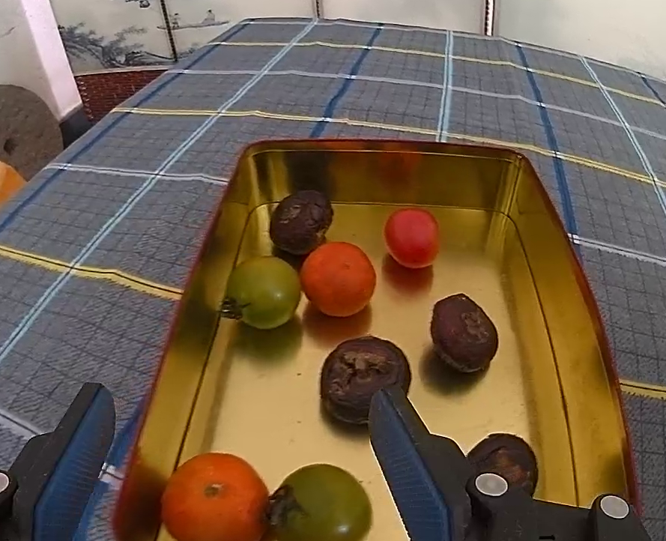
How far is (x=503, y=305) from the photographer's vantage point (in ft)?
0.799

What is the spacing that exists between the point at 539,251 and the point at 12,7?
1.799 meters

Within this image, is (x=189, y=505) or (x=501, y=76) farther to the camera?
(x=501, y=76)

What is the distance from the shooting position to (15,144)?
1257 millimetres

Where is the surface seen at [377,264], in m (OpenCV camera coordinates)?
(0.026, -0.003, 0.264)

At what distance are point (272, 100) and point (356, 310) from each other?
28.2 cm

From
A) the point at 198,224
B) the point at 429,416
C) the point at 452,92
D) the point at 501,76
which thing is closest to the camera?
the point at 429,416

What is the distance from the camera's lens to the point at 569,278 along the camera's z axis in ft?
0.671

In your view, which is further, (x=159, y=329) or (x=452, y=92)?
(x=452, y=92)

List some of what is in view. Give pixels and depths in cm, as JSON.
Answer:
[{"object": "gold-lined red tin", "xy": [574, 287], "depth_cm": 19.9}, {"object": "plaid tablecloth", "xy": [88, 302], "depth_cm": 24.0}, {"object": "red tomato", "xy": [410, 238], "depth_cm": 24.6}, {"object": "grey stone disc", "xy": [2, 130], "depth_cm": 119.6}]

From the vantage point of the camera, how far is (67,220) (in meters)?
0.302

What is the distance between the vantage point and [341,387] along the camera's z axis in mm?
185

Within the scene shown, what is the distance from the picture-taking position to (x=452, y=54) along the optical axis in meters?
0.530

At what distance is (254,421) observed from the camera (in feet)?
0.643

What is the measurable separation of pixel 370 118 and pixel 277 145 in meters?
0.152

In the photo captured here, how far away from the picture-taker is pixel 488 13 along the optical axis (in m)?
0.841

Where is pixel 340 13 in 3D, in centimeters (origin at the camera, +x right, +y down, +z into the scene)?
(4.7, -67.1, 107.9)

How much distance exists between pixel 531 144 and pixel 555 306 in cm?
20.3
